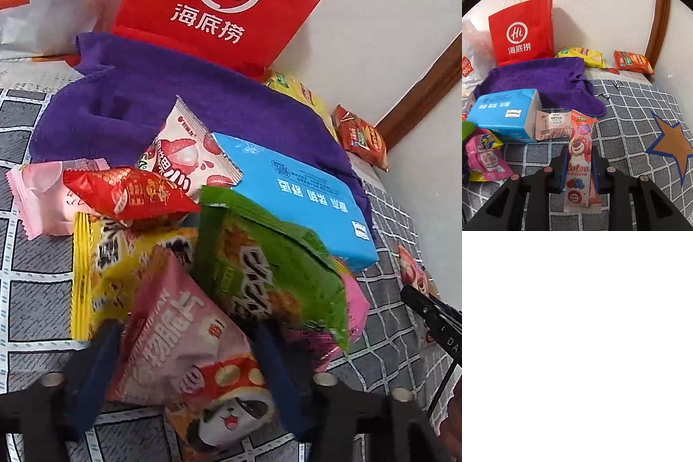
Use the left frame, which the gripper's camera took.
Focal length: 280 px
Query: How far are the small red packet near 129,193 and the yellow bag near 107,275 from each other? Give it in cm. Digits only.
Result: 3.7
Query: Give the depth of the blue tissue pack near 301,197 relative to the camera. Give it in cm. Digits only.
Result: 18.4
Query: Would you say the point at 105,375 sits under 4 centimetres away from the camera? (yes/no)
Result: no
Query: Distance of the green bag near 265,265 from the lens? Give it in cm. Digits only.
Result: 9.2
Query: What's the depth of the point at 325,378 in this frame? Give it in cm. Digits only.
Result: 7.4
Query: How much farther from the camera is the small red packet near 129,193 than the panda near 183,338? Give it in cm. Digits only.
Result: 2.7
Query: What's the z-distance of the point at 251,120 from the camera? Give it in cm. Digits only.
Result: 34.3
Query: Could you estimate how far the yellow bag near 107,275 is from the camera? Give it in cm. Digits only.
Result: 11.0
